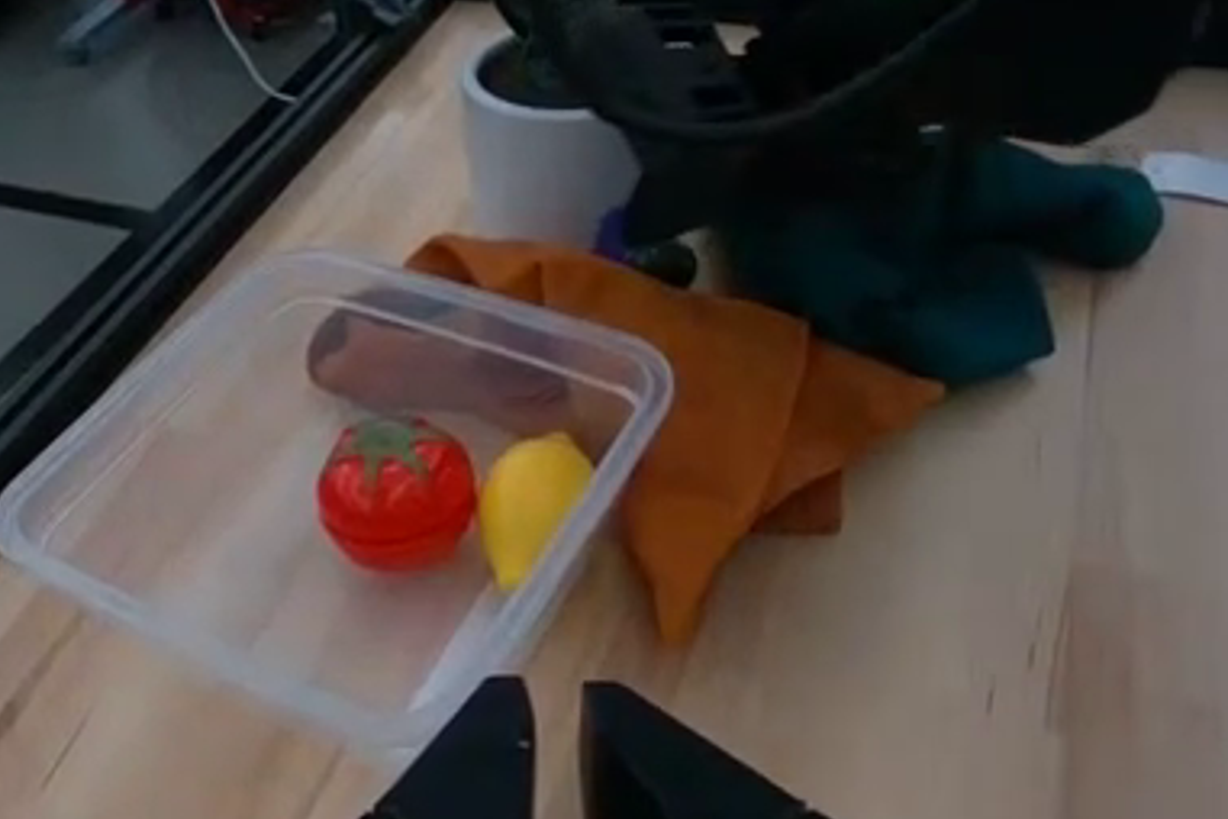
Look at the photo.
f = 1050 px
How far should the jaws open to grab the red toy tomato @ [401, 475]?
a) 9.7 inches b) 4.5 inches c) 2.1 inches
c
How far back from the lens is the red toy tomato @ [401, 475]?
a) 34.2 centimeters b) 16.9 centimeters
a
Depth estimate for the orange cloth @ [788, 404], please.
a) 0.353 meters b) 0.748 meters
a
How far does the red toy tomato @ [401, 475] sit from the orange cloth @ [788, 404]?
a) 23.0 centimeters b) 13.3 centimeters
b
